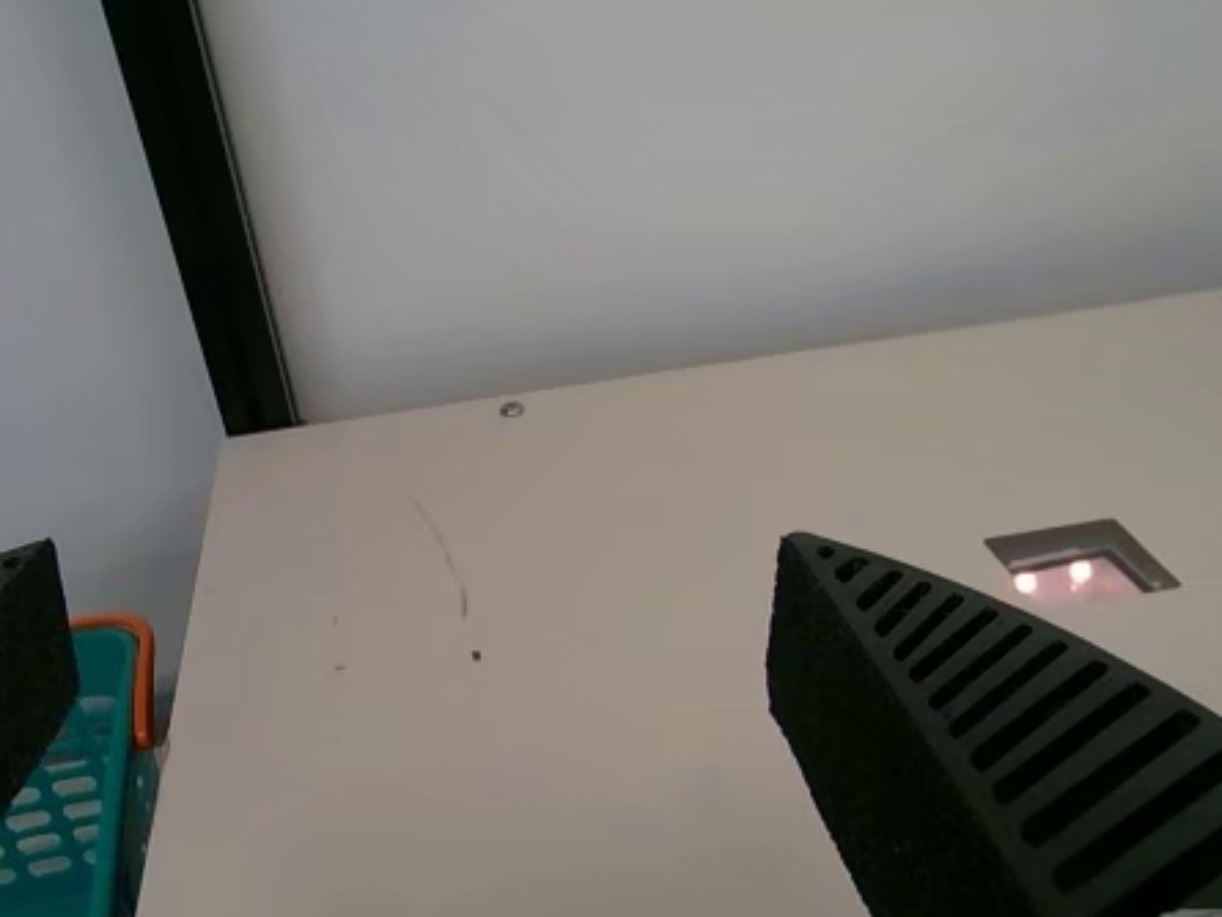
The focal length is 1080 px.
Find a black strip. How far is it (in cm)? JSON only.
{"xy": [138, 15], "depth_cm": 51.0}
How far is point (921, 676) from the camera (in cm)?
9.9
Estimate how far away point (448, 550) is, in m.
0.52
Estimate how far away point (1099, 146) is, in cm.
63.9
